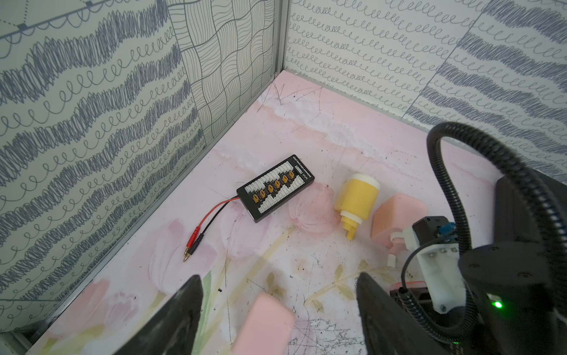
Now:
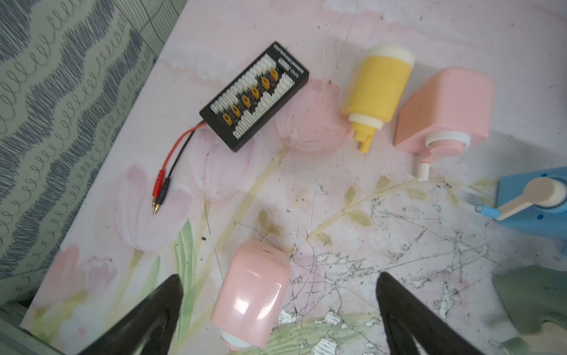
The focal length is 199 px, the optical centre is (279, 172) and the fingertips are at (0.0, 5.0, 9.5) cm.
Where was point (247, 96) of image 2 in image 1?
[271, 185]
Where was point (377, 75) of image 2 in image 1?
[357, 191]
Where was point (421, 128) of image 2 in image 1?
[386, 228]
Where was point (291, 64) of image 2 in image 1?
[303, 170]
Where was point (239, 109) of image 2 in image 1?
[264, 193]
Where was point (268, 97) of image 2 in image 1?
[285, 188]
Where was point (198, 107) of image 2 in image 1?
[236, 186]
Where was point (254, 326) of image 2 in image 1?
out of view
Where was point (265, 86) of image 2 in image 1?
[284, 181]
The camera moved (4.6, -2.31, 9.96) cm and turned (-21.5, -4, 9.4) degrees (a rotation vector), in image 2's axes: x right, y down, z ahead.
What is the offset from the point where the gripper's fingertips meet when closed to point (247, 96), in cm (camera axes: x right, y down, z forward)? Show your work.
Match in image 1: (271, 185)
Lens distortion: small
Without the rotation = (271, 185) rotated by (21.5, 4, -9.4) degrees = (281, 109)
Disparity in x = 281 - 247 = 34 px
Pixels from centre = 281 - 279 = 2 px
Depth = (focal length * move right - pixels from centre * move ahead) / disparity = (199 * 4.6 - 2 * 9.96) / 34 = (915.4 - 19.92) / 34 = 895.48 / 34 = 26.3 cm
Right of the camera ≈ -4.2 cm
Down from the camera ≈ -9.3 cm
From the fingertips = (right, down, depth) - fingertips = (-4.2, -9.3, 26.3) - (0.0, 5.0, 9.5) = (-4.2, -14.3, 16.8) cm
Between the fingers? no
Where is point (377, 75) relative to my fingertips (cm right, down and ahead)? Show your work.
Match in image 1: (357, 191)
Lens distortion: small, but non-square pixels can throw off triangulation
Depth by eye ≈ 18.6 cm
Right of the camera ≈ 9.2 cm
Down from the camera ≈ -8.5 cm
From the fingertips = (right, down, depth) - fingertips = (9.2, -8.5, 18.6) - (0.0, 5.0, 9.5) = (9.2, -13.5, 9.1) cm
Between the fingers? no
